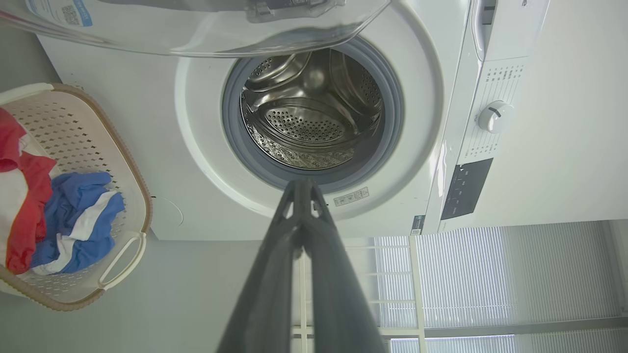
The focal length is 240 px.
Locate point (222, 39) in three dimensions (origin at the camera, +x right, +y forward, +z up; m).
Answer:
(-0.146, 0.390, 0.214)

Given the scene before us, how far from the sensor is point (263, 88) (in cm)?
80.9

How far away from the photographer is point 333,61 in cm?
73.2

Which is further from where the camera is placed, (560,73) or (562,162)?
(562,162)

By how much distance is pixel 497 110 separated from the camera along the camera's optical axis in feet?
1.389

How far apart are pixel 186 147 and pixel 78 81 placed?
0.219 m

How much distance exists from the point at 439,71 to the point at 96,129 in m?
0.582

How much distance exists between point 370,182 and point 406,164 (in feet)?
0.285

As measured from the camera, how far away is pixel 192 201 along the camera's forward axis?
1.873 feet

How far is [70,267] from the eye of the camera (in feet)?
1.180

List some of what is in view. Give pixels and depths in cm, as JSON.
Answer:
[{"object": "dark panel", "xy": [465, 188], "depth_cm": 53.0}, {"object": "white knob", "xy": [494, 117], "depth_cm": 42.6}]

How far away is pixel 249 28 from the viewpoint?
38.2 cm

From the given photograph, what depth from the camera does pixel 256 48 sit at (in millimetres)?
397

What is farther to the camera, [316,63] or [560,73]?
[316,63]

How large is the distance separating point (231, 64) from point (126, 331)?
678mm

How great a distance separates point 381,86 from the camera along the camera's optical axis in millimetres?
420

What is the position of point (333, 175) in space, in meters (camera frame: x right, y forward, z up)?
(0.050, 0.554, -0.012)

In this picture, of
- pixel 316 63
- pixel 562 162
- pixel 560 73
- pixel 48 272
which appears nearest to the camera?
pixel 48 272
